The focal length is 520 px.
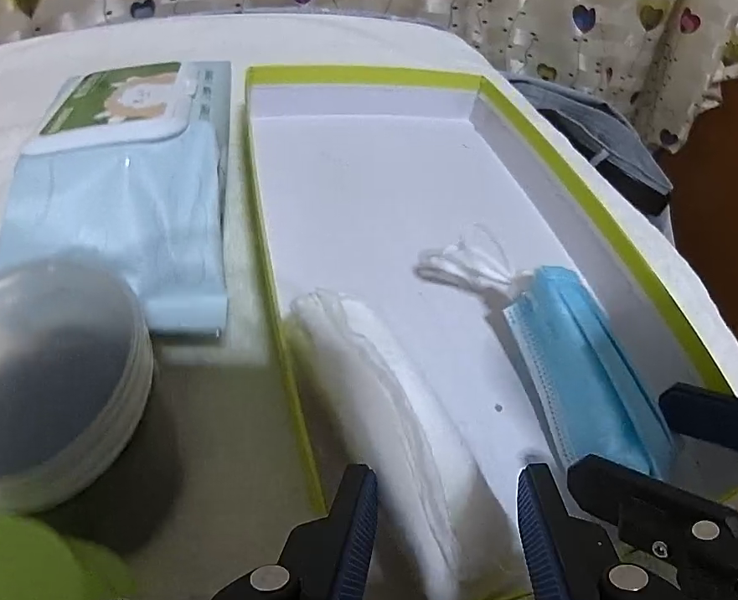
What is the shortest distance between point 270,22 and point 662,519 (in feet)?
1.59

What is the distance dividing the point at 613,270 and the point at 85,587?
0.22 meters

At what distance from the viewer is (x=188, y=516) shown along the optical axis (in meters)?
0.14

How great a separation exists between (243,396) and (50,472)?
86 mm

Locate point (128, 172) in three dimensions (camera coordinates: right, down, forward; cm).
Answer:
(-7.8, -4.2, 15.1)

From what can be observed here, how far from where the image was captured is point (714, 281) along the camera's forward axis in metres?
0.86

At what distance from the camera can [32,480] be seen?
0.281 ft

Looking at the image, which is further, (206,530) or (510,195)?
(510,195)

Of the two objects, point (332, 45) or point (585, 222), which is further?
point (332, 45)

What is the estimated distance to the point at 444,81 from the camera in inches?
11.99

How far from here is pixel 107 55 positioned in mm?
360

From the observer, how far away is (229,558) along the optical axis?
0.13 m

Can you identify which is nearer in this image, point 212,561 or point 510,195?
point 212,561

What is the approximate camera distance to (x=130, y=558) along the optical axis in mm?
126

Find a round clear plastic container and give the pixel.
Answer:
(35, 397)

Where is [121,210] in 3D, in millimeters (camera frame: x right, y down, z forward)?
(-79, -29, 149)

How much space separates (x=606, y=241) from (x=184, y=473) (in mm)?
196

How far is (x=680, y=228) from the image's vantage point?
3.016ft
